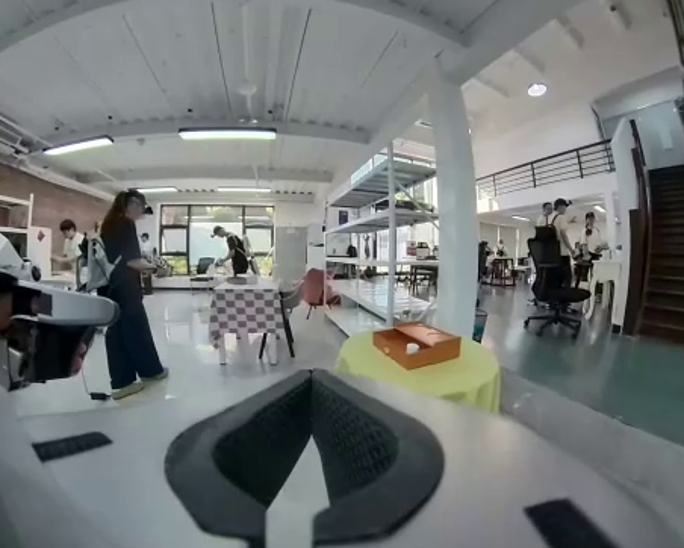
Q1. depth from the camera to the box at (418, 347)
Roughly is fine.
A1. That's 77 cm.

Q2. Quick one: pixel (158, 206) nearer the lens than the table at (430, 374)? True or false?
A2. false

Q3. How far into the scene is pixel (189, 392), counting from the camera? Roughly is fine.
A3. Its depth is about 149 cm.

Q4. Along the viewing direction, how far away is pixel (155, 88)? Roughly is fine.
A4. Approximately 145 cm.

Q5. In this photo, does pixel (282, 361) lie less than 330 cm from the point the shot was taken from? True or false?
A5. true

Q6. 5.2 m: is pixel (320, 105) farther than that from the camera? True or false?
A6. false

